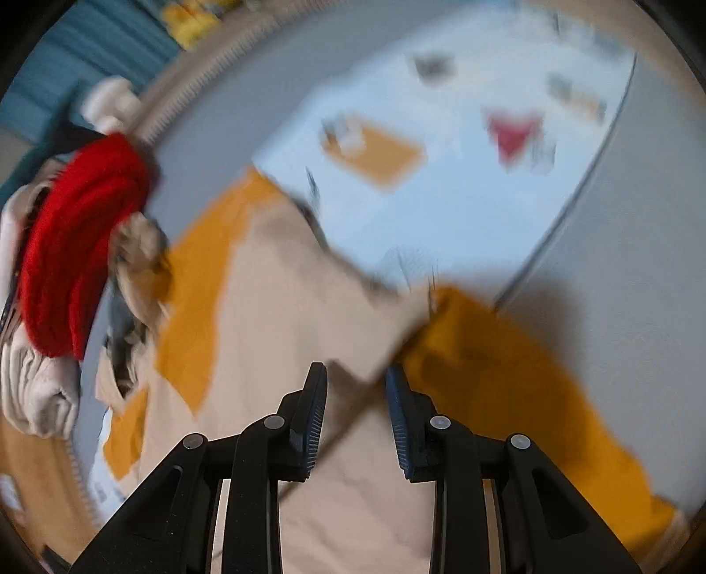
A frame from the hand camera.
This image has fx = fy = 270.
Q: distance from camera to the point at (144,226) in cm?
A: 33.7 cm from the camera.
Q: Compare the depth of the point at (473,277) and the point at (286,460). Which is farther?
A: It would be the point at (473,277).
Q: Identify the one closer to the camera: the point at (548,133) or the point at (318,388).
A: The point at (318,388), it seems.
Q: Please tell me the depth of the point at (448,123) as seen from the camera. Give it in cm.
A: Maybe 20.6 cm.
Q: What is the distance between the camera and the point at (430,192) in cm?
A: About 19.7 cm from the camera.
